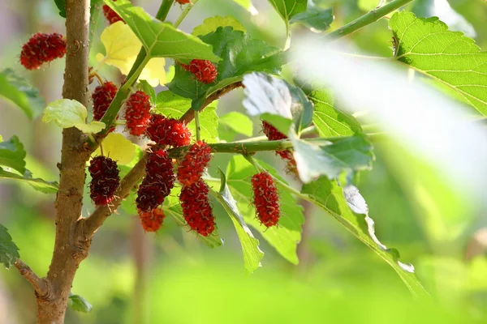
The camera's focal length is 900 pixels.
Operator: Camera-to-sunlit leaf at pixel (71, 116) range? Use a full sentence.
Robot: In this image, the depth of the sunlit leaf at pixel (71, 116) is roughly 13.6 inches.
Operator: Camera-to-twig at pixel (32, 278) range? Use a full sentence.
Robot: In this image, the depth of the twig at pixel (32, 278) is roughly 14.8 inches.
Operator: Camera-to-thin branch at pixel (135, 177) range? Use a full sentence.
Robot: In this image, the depth of the thin branch at pixel (135, 177) is roughly 14.4 inches.
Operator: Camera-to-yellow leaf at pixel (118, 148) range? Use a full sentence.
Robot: In this image, the depth of the yellow leaf at pixel (118, 148) is roughly 15.1 inches.
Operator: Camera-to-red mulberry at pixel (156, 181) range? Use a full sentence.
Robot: In this image, the depth of the red mulberry at pixel (156, 181) is roughly 13.4 inches.
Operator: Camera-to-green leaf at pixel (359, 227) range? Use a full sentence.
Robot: In this image, the depth of the green leaf at pixel (359, 227) is roughly 13.0 inches.
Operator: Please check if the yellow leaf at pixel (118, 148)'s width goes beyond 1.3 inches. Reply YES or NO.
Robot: NO.
